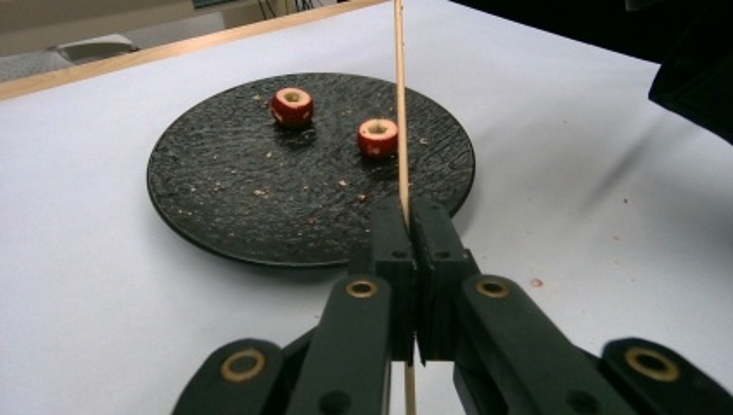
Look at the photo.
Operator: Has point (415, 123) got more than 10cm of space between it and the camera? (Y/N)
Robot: Y
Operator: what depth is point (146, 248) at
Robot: About 21.0cm from the camera.
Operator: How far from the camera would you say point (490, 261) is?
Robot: Depth: 21.1cm.
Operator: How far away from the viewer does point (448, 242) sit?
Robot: 8.4cm, roughly.
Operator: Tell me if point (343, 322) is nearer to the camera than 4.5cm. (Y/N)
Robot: N
